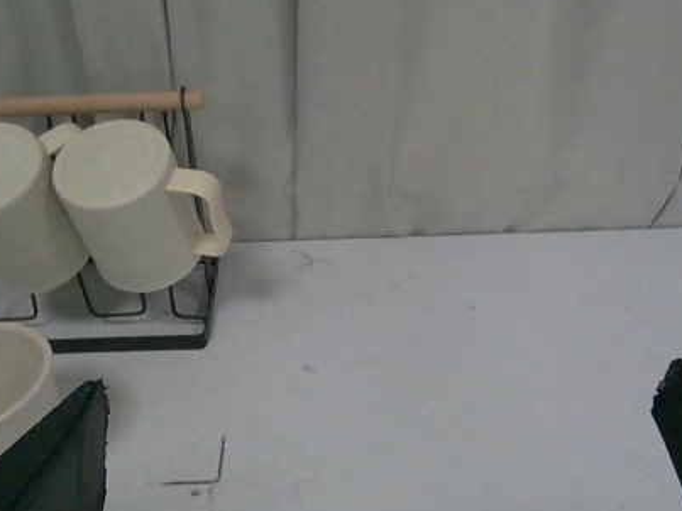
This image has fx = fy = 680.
What is the depth value of pixel column 71, row 192 (mm)?
Answer: Pixel column 71, row 192 sits about 401 millimeters away.
distance from camera to pixel column 4, row 41 (mm)?
Answer: Approximately 483 millimeters.
I want to know how far pixel column 149, row 302 is from the camera. Use mm.
Answer: 538 millimeters or so.
Given 1000 millimeters, is pixel column 137, row 259 nearer the camera than that?
Answer: Yes
Say which is more distant from the camera: pixel column 148, row 496 or pixel column 344, row 148.
Answer: Looks like pixel column 344, row 148.
How far into the scene is pixel column 159, row 247, counting from the camera (mm)?
Answer: 444 millimeters from the camera.
Kindly provide the distance between pixel column 344, row 148 and pixel column 159, row 247. Use mm.
Answer: Estimated: 195 millimeters.
